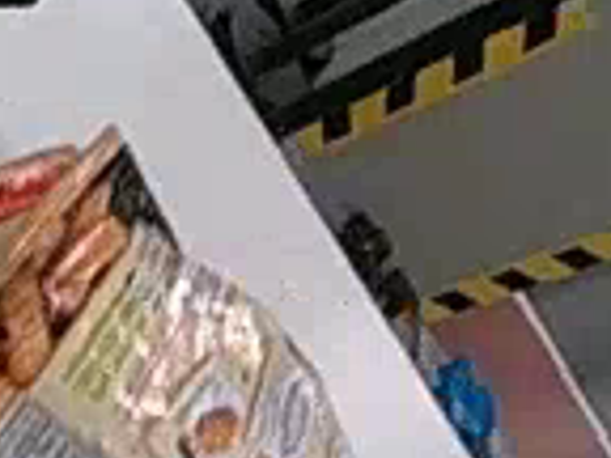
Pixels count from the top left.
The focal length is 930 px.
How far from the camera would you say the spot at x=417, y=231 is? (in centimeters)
around 248.4 centimeters
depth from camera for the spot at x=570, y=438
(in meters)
around 3.464 meters
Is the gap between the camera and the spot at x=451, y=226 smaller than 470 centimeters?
yes
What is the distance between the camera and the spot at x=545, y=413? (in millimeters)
around 3356 millimeters
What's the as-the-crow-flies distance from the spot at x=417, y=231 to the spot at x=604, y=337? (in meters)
around 2.400 meters
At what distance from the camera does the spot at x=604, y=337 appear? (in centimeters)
around 449.6 centimeters
